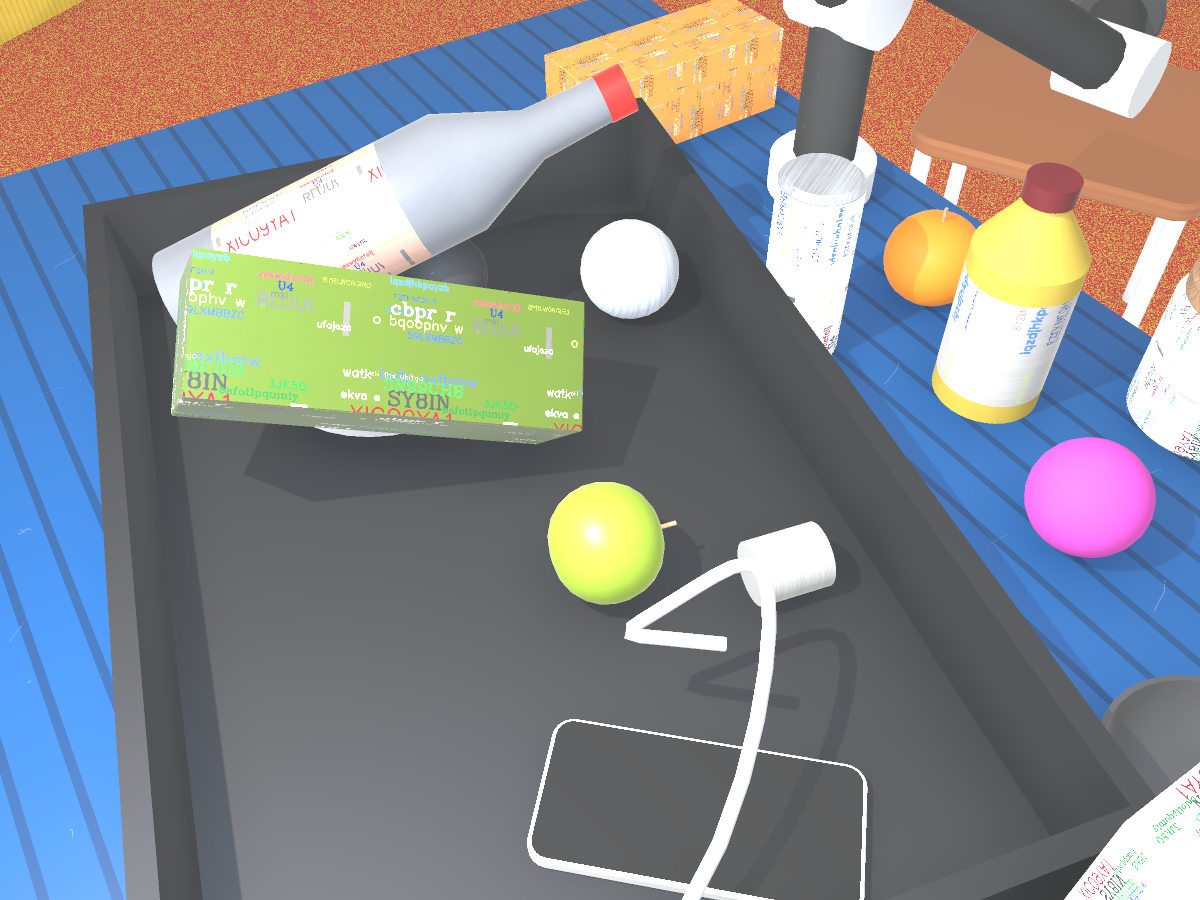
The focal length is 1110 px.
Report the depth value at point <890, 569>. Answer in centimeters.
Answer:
60.6 cm.
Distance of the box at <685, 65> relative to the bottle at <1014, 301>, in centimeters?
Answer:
36.7 cm.
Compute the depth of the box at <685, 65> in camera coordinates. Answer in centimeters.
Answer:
87.5 cm.
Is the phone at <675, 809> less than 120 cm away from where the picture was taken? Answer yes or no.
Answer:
Yes.
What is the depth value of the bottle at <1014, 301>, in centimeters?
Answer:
63.3 cm.
